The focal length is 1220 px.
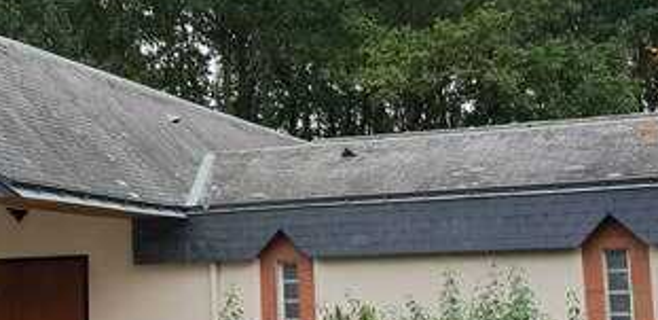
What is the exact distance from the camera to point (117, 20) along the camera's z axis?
41.1 meters

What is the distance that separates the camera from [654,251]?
15.0 meters

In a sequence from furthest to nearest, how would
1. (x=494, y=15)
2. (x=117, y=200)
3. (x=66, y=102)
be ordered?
(x=494, y=15) → (x=66, y=102) → (x=117, y=200)

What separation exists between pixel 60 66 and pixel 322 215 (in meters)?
6.34

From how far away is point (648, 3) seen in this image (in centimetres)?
4061

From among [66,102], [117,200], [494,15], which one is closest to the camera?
[117,200]

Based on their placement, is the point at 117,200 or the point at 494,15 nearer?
the point at 117,200

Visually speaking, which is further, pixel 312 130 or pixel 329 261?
pixel 312 130

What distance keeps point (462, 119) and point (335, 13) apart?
17.1 feet

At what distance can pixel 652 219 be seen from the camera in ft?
48.6

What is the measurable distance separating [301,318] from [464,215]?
2575 mm

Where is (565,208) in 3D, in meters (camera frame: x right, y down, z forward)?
(2.84, 0.58, 15.15)

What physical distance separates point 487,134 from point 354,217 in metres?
4.04

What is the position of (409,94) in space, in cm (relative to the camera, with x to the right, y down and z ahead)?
(246, -204, 3820)

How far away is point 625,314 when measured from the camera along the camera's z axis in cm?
1512

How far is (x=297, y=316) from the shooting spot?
641 inches

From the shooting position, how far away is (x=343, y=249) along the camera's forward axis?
1595 centimetres

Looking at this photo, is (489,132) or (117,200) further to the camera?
(489,132)

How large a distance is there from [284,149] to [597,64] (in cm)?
1945

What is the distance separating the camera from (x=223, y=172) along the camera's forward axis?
740 inches

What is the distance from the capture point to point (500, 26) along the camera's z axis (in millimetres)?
36496

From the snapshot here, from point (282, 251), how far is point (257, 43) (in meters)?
24.3

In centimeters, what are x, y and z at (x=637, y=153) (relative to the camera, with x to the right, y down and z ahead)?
(403, -9, 1658)
